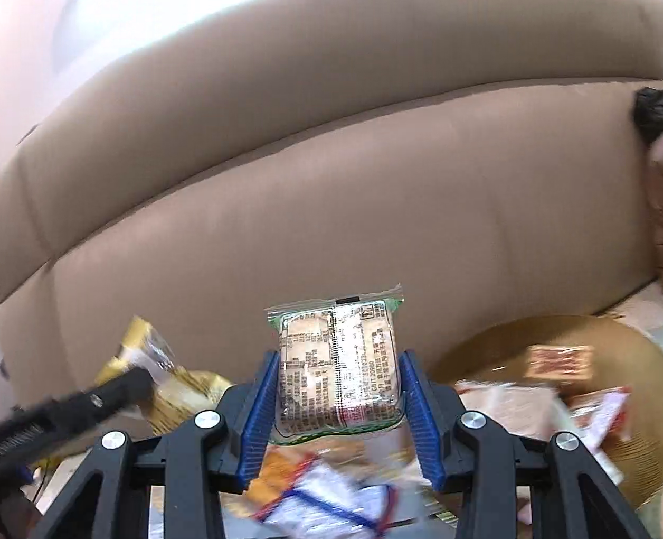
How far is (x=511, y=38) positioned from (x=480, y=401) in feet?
1.542

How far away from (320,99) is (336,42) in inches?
3.21

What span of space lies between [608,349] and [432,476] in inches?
14.49

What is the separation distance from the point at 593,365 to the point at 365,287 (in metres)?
0.296

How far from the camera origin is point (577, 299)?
346 mm

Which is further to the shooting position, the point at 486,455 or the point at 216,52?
the point at 216,52

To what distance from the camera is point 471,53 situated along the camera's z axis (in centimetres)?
33.5

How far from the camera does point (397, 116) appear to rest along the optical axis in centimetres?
35.8

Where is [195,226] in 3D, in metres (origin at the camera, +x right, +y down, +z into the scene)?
(-0.164, -0.053, 0.364)

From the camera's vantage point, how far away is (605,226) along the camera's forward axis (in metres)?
0.326

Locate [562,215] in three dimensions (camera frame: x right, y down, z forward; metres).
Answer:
(0.286, -0.070, 0.324)

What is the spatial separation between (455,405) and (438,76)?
0.408 metres

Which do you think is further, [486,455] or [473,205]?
[473,205]

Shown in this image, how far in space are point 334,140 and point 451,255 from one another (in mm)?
188

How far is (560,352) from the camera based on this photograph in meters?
0.274

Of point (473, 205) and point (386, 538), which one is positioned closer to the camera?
point (386, 538)

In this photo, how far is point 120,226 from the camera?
0.389 metres

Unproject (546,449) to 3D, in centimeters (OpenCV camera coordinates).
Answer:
(5.3, 4.4, 5.8)

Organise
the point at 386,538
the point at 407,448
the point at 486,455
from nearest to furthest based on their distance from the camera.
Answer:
the point at 486,455
the point at 386,538
the point at 407,448

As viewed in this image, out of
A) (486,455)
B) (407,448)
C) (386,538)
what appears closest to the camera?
(486,455)

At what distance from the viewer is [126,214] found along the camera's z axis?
15.53 inches

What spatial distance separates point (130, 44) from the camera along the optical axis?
1.066 feet

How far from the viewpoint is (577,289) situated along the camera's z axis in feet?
1.126
